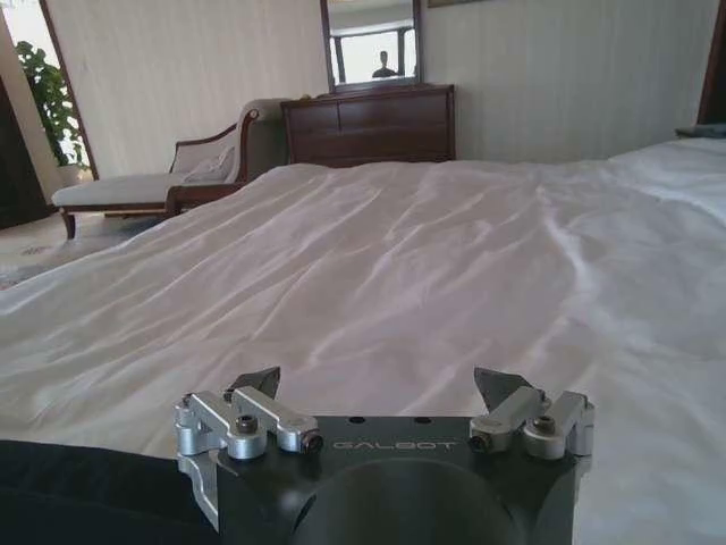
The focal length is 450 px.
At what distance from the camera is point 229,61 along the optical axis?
345.8cm

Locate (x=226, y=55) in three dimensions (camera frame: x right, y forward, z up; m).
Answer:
(-1.026, 3.440, 1.729)

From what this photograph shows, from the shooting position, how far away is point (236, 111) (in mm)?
3594

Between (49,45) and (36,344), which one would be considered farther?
(49,45)

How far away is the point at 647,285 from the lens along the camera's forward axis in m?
0.520

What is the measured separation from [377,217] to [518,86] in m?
2.716

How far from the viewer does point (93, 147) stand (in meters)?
3.983

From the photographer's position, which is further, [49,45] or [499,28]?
[49,45]

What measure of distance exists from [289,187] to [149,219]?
3081mm

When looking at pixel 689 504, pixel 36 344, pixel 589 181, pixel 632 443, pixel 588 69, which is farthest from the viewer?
pixel 588 69

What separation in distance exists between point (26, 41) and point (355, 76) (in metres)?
3.246

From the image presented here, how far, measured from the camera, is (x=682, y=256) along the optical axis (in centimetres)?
58.4

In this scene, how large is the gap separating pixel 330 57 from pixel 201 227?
2731 millimetres

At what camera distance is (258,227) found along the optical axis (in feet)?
3.072

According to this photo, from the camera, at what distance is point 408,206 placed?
99.1cm

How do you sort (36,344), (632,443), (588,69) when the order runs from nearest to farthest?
(632,443), (36,344), (588,69)

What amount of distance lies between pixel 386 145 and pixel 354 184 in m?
1.846

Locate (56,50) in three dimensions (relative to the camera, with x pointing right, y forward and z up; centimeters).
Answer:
(-255.6, 373.5, 192.1)

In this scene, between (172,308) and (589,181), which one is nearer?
(172,308)

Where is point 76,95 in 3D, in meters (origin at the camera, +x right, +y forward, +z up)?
(-2.442, 3.825, 1.575)

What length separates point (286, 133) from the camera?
3.343 m

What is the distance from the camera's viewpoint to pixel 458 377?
40.8 cm

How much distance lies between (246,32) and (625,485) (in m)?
3.789
